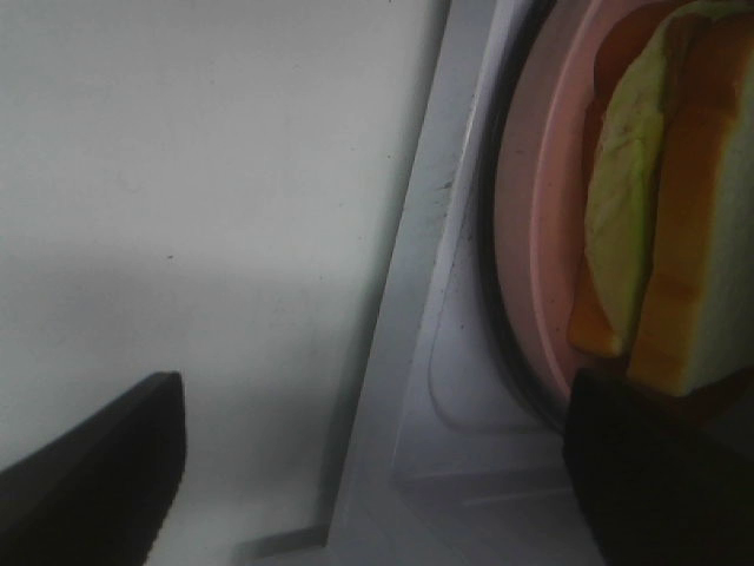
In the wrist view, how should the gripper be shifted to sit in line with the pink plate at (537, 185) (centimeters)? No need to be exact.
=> That's 5 cm right and 3 cm up.
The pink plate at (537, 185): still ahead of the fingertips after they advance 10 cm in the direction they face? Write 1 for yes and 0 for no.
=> 0
